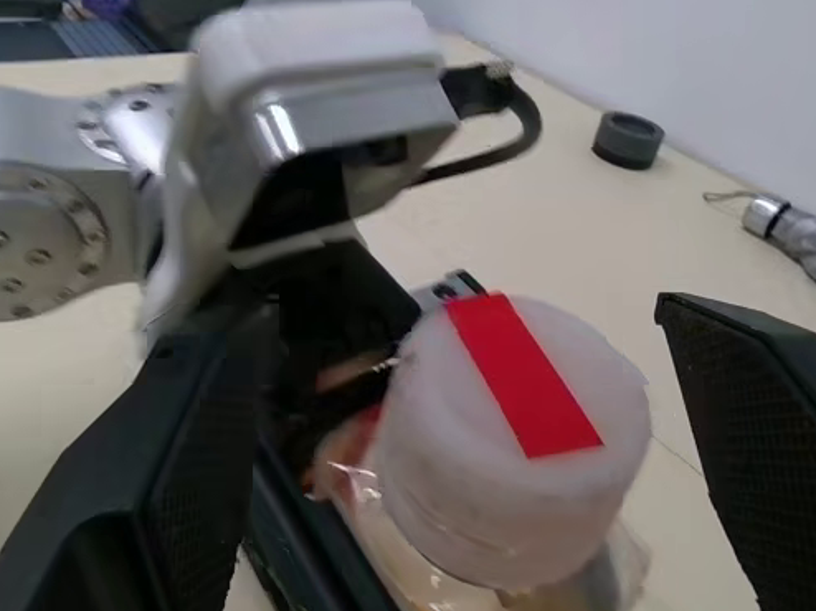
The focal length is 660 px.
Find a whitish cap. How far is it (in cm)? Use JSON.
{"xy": [519, 426], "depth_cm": 9.9}
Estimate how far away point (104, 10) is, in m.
1.185
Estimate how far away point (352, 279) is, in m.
0.173
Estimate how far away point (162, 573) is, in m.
0.061
